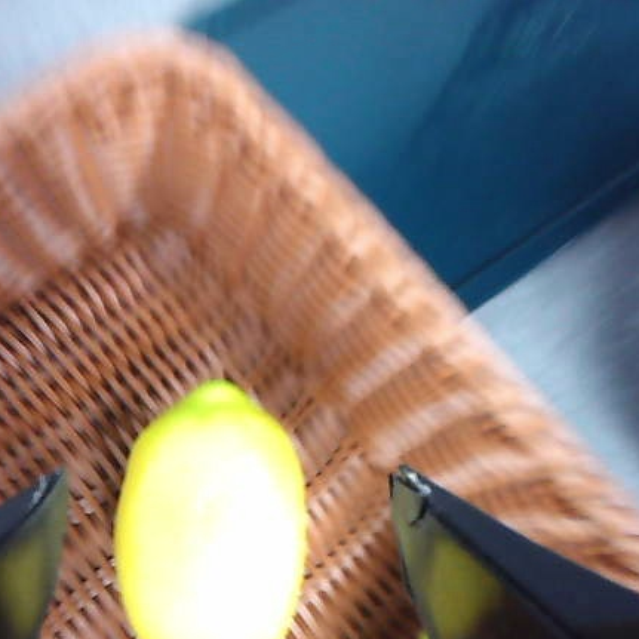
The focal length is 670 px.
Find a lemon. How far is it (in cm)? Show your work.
Location: (212, 506)
Endpoints: (114, 530), (304, 530)
Size in the image = 304 − 114 = 190 px
Physical size ≈ 5.4 cm
Depth = focal length × physical size ÷ size in the image = 670 × 5.4 ÷ 190 = 19.0 cm
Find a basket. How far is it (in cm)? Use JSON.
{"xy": [134, 234], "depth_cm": 25.9}
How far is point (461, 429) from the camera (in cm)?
19.9
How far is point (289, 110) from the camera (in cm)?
27.2
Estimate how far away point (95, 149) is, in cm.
23.1
